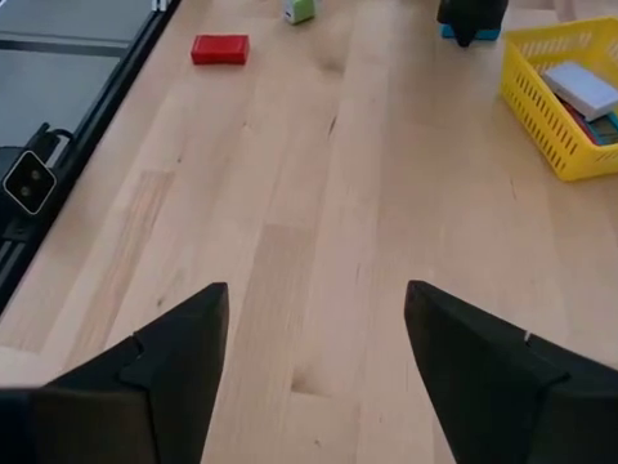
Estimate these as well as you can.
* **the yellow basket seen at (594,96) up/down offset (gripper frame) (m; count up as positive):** 0.038
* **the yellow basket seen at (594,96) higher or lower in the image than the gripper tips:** higher
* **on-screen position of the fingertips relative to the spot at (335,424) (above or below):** above
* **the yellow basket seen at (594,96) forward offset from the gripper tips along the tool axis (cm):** 29.2
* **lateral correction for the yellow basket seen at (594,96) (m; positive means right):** 0.266
